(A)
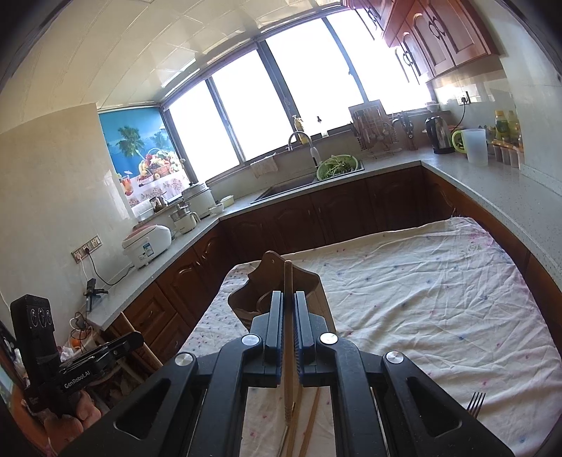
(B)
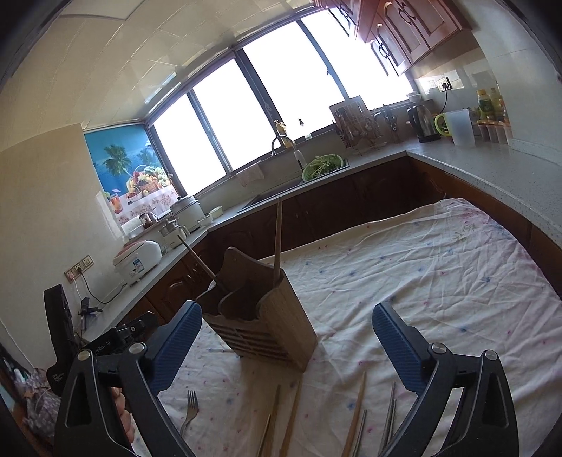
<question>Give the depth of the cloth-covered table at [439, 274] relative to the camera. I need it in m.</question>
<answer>0.30</answer>
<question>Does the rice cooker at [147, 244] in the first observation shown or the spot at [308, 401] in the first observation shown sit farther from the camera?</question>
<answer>rice cooker at [147, 244] in the first observation shown</answer>
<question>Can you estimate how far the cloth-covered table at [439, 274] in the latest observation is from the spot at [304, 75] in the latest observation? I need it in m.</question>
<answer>1.94</answer>
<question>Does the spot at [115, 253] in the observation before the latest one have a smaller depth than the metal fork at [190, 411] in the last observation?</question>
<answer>no</answer>
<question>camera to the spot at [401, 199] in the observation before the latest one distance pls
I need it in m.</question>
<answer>1.14</answer>
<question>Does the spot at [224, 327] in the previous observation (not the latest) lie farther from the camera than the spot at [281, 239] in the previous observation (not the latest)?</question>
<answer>no</answer>
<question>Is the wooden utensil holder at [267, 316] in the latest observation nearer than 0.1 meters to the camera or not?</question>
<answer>no</answer>
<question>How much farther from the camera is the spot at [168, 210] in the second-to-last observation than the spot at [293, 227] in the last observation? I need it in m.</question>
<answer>0.34</answer>
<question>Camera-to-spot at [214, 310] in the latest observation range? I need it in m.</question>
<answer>0.33</answer>
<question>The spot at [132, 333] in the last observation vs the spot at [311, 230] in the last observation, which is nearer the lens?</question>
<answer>spot at [132, 333] in the last observation</answer>
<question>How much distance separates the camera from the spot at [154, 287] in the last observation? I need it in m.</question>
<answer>1.02</answer>
